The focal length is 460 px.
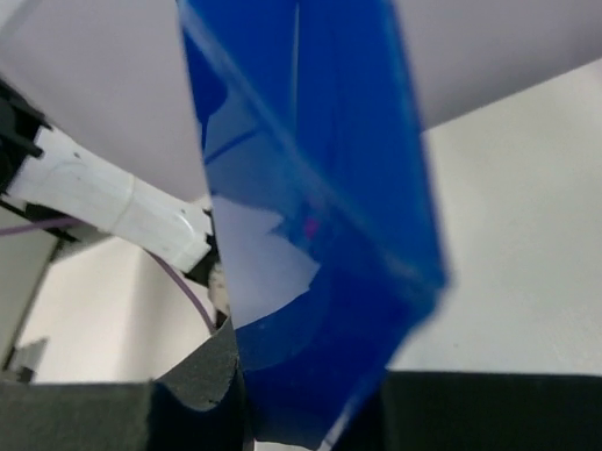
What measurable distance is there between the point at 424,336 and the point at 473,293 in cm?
7.1

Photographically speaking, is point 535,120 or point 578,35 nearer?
point 535,120

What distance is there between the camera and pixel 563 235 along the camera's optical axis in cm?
49.3

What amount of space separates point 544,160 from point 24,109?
56.3 centimetres

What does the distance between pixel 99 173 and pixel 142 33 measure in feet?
1.008

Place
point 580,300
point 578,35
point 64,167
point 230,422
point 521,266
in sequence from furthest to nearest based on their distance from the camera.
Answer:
1. point 578,35
2. point 521,266
3. point 580,300
4. point 64,167
5. point 230,422

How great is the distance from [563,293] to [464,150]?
0.820 ft

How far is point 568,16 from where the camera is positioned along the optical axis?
639mm

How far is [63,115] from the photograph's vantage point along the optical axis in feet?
2.342

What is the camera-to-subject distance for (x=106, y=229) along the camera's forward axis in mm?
437

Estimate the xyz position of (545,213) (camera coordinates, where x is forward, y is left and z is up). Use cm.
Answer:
(51.9, -27.3, 1.3)

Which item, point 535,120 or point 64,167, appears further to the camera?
point 535,120

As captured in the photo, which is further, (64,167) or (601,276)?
(601,276)

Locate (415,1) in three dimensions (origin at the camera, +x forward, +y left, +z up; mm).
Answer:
(616, -152, 297)

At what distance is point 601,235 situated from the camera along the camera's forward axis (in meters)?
0.474

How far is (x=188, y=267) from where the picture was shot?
49.2 cm

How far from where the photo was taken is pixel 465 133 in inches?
25.81

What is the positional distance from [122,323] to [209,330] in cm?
20.3

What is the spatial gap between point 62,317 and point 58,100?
1.342 feet

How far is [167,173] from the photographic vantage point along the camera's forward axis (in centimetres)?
80.6

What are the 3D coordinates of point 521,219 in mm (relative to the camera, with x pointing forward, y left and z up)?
(529, -251, 7)

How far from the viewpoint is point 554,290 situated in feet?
1.512

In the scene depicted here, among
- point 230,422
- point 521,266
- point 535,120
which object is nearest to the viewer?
point 230,422
